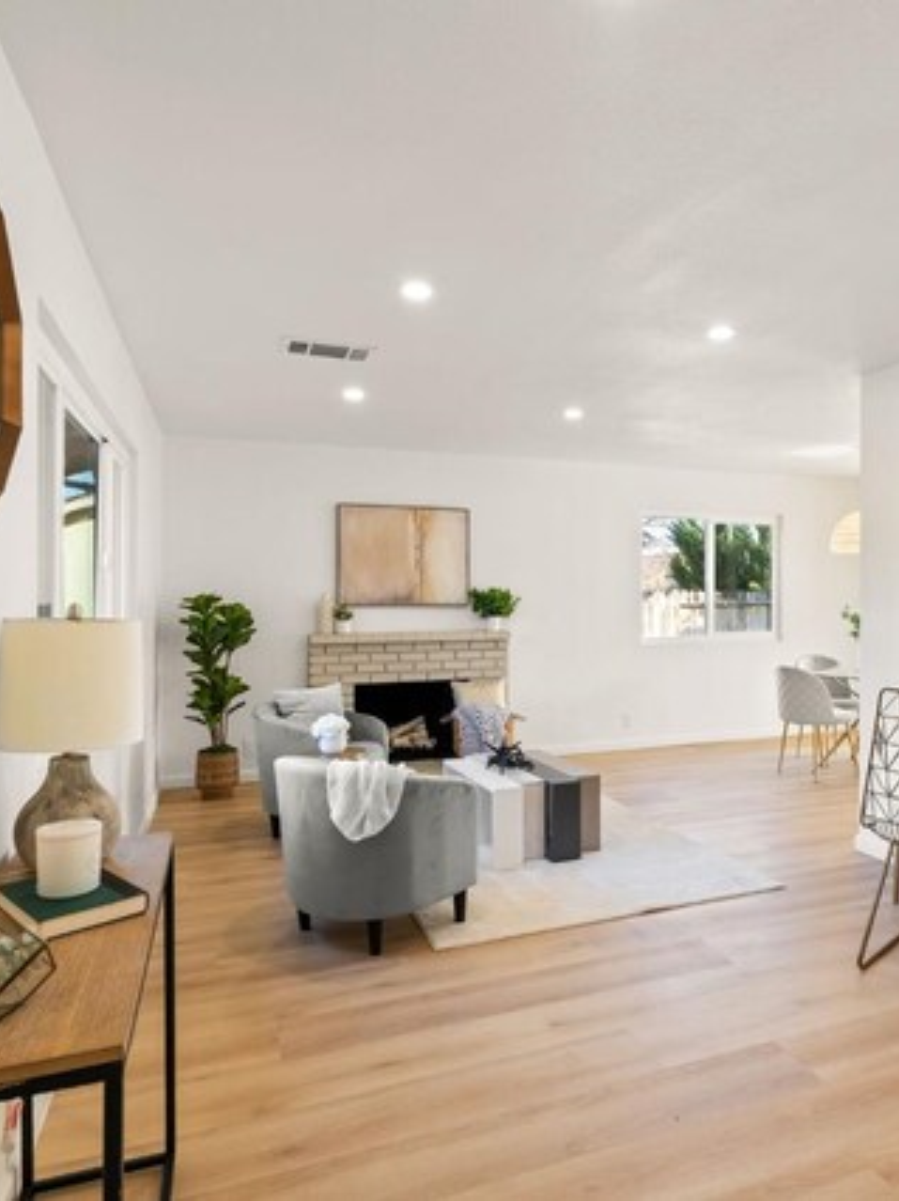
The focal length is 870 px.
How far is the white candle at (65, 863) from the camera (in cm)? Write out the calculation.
Endpoints: (69, 819), (69, 899)
Physical size ≈ 14.1 cm
Size in the image = 899 − 819 = 80 px
Distance from the camera = focal length × physical size / size in the image = 870 × 14.1 / 80 = 153.3 cm
